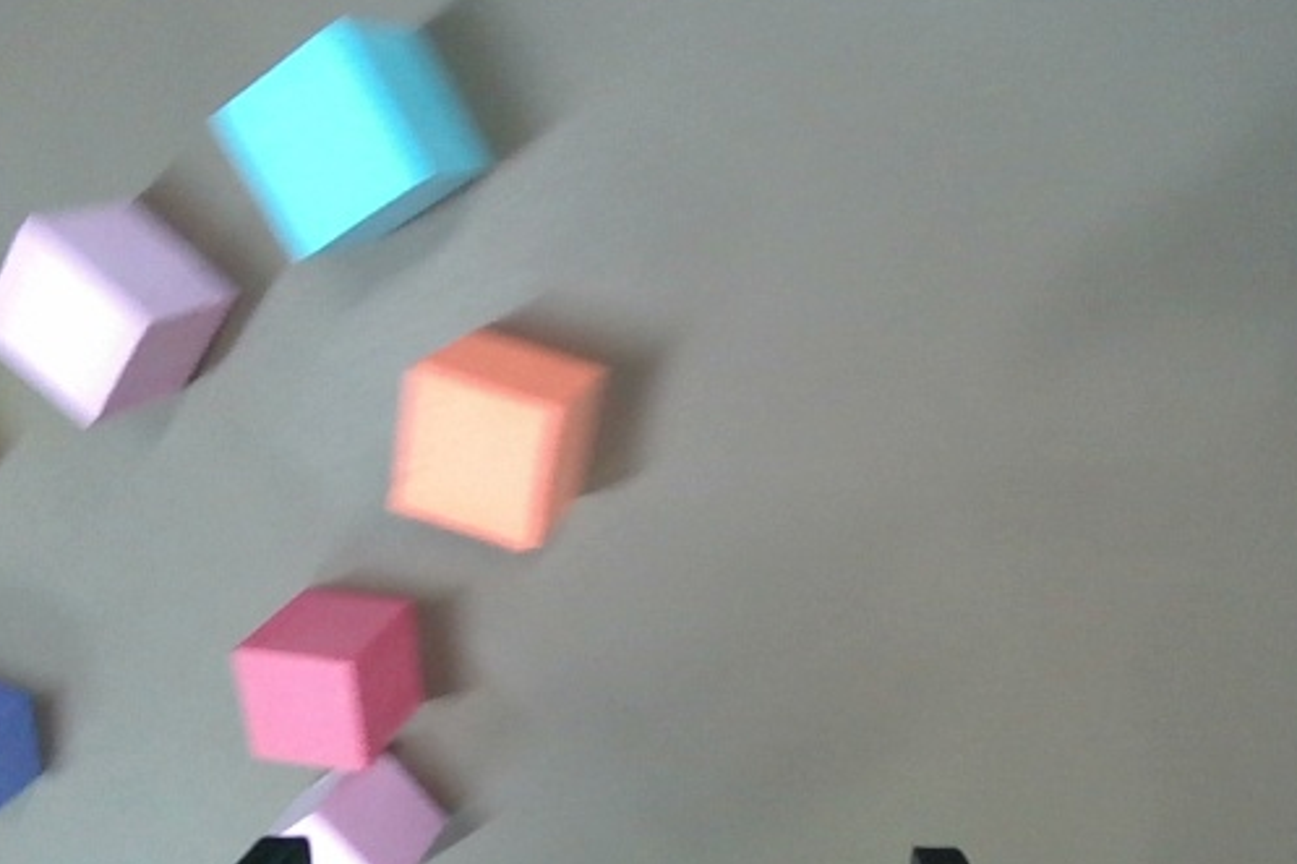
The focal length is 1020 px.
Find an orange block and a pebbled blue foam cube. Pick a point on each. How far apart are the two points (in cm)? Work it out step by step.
Orange block: pixel (497, 426), depth ≈ 38.5 cm
Pebbled blue foam cube: pixel (350, 137), depth ≈ 35.4 cm
Gap in the image plane ≈ 11.0 cm
Depth gap = 38.5 - 35.4 = 3.1 cm
Total distance = √(gap in the image plane² + depth gap²) = √(11.0² + 3.1²) = 11.4 cm
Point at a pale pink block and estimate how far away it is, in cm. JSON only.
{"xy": [369, 823], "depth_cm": 50.6}
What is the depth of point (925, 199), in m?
0.377
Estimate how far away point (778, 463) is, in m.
0.429
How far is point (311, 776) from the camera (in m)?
0.557
